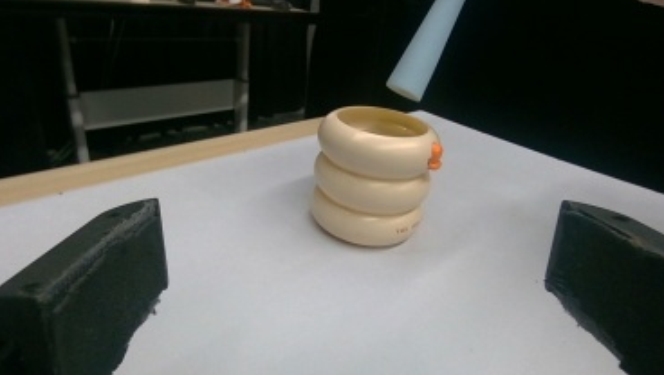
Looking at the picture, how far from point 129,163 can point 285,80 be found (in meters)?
2.082

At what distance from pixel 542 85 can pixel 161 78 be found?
4.923ft

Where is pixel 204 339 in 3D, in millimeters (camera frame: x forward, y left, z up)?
(233, 77, -92)

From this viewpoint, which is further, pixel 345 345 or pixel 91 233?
pixel 345 345

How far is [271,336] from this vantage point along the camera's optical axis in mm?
243

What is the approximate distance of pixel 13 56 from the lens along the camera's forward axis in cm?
108.5

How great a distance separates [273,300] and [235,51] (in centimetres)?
181.1

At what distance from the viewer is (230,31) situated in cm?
180.2

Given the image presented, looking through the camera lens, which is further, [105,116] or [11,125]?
[105,116]

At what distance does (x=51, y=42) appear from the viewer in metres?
1.293

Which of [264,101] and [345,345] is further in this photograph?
[264,101]

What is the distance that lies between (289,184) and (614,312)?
14.17 inches

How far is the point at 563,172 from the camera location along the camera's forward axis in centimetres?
56.7

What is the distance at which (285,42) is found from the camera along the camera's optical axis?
2.339 metres

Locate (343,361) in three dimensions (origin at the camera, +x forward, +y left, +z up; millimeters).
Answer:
(234, -7, -104)

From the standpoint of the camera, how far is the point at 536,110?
0.870 m

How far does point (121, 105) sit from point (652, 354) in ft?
5.875

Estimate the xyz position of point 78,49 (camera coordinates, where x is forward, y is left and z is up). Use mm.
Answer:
(1447, 962, 524)

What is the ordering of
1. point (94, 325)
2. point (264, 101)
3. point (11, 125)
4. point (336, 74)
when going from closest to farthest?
point (94, 325), point (11, 125), point (336, 74), point (264, 101)

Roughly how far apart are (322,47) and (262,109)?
0.836 metres

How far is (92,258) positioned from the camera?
0.194 feet

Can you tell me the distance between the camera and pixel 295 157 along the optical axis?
0.483m

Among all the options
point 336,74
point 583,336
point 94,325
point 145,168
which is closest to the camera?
point 94,325
